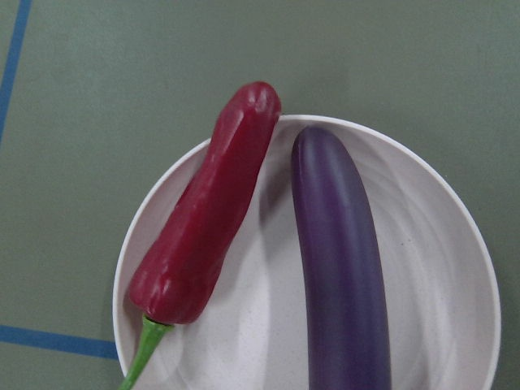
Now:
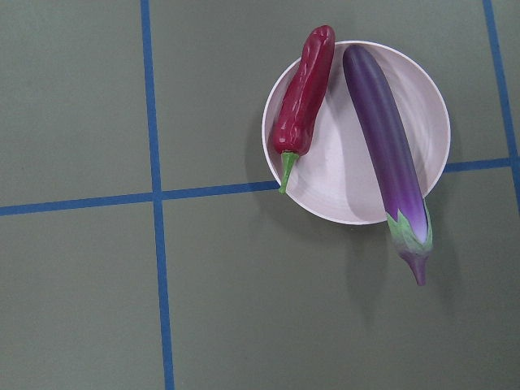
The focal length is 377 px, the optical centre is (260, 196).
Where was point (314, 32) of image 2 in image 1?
[239, 94]
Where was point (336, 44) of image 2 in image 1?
[284, 119]
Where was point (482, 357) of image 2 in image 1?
out of view
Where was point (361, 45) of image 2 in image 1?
[337, 129]
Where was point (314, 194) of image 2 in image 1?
out of view
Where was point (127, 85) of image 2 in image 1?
out of view
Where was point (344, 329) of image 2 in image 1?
out of view
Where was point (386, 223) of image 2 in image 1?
out of view
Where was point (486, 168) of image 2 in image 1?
out of view
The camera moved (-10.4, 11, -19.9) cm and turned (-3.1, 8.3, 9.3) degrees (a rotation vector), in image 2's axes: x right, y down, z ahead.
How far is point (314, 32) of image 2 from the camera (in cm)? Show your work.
In image 1: (239, 94)
Lens distortion: small
With the camera's turn undone = (239, 94) rotated by (3.1, -8.3, -9.3) degrees = (164, 79)
Disparity in x = 164 − 314 = -150 px
Pixels from centre = 164 − 260 = -96 px
Depth = (focal length × move right − pixels from centre × move ahead) ÷ disparity = (377 × (-10.4) − (-96) × (-19.9)) ÷ (-150) = (-3920.8 − 1910.4) ÷ (-150) = -5831.2 ÷ (-150) = 38.9 cm
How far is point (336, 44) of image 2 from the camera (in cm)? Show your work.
In image 1: (284, 119)
Lens distortion: small
With the camera's turn undone = (284, 119) rotated by (3.1, -8.3, -9.3) degrees = (215, 99)
Disparity in x = 215 − 336 = -121 px
Pixels from centre = 215 − 260 = -45 px
Depth = (focal length × move right − pixels from centre × move ahead) ÷ disparity = (377 × (-10.4) − (-45) × (-19.9)) ÷ (-121) = (-3920.8 − 895.5) ÷ (-121) = -4816.3 ÷ (-121) = 39.8 cm
